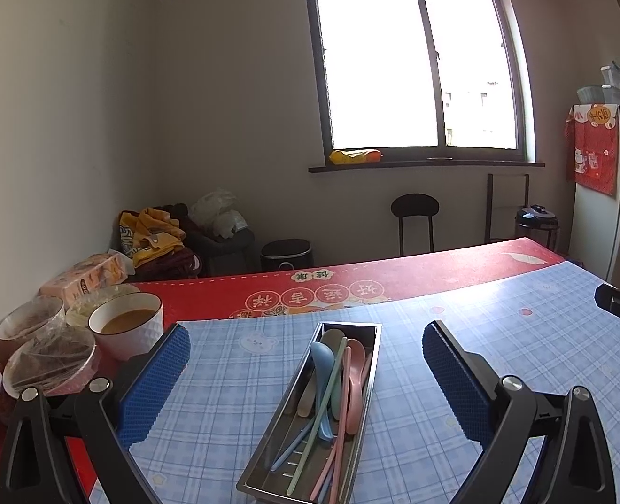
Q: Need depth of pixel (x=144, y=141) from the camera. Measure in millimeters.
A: 1137 mm
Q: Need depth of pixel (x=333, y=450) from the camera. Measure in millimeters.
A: 251 mm
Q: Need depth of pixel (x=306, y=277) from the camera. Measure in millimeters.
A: 678 mm
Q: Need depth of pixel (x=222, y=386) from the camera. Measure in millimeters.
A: 360 mm
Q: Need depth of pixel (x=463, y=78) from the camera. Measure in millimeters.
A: 1351 mm
